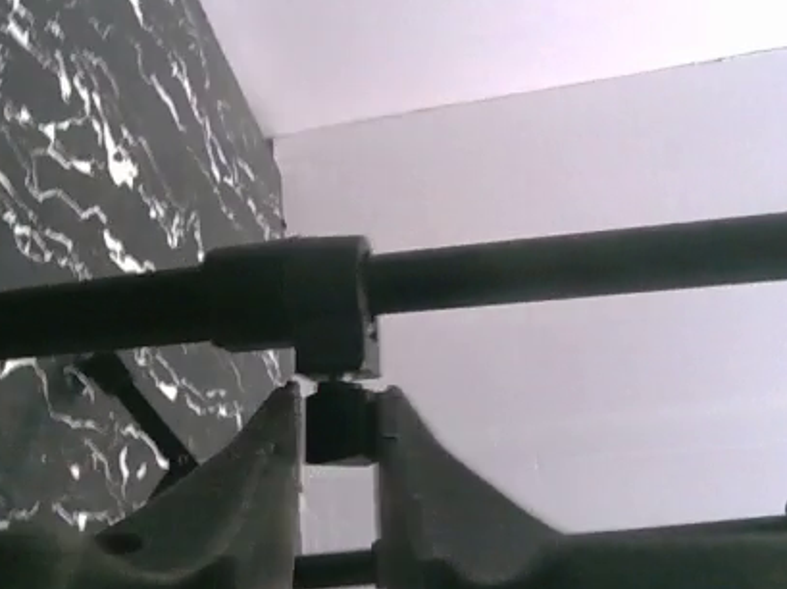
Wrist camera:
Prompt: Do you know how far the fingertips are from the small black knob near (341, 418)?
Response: Around 0.010 metres.

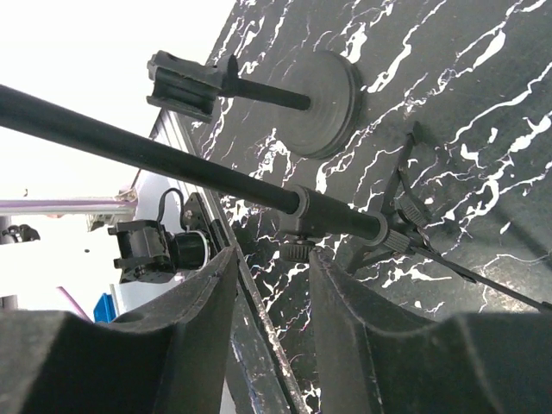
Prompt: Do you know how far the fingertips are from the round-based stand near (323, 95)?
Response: Around 0.245 metres.

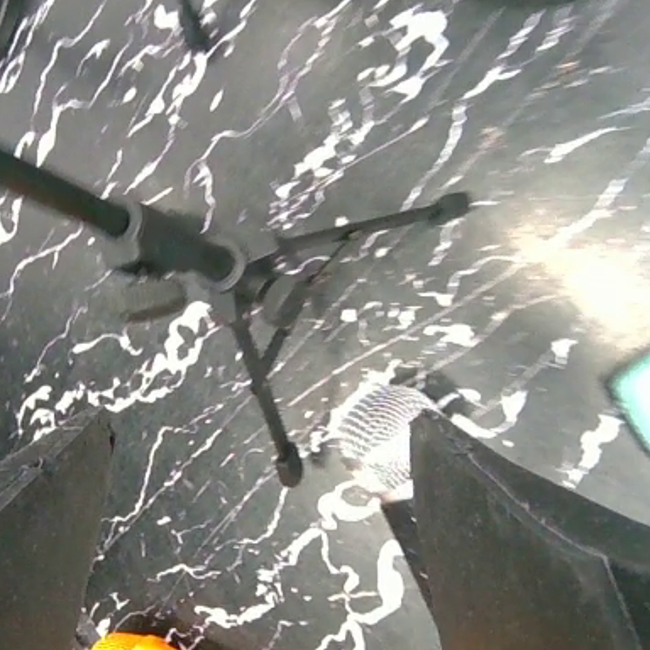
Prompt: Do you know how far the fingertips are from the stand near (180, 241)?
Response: Around 0.093 metres.

